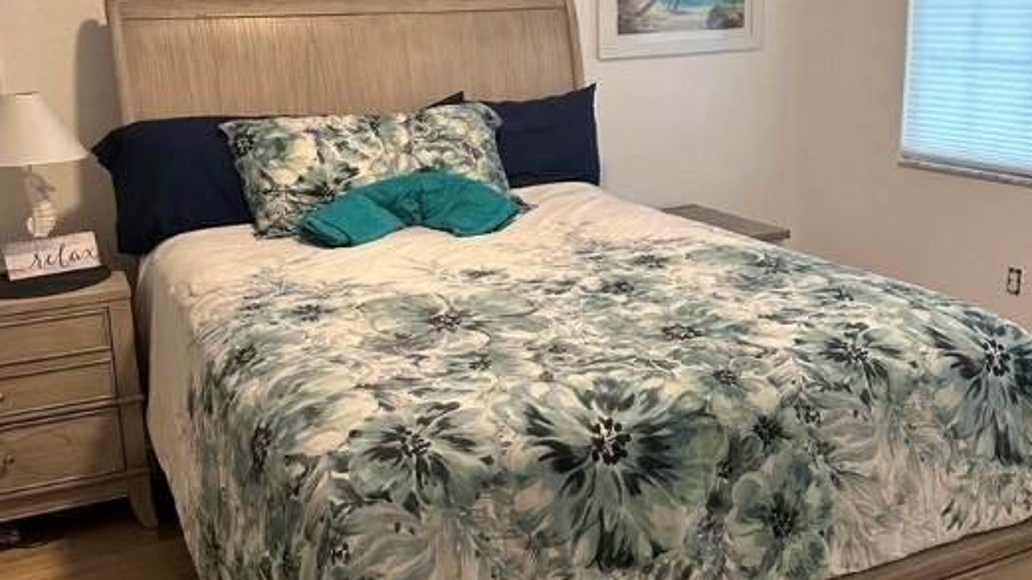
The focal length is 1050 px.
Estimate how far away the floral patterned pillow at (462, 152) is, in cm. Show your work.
Edges: (415, 114), (507, 191)
Actual size: about 36.8 cm
Size in the image = sqrt((507 - 415)^2 + (191 - 114)^2) = 120 px
Distance from the camera = focal length * actual size / size in the image = 1050 * 36.8 / 120 = 322.0 cm
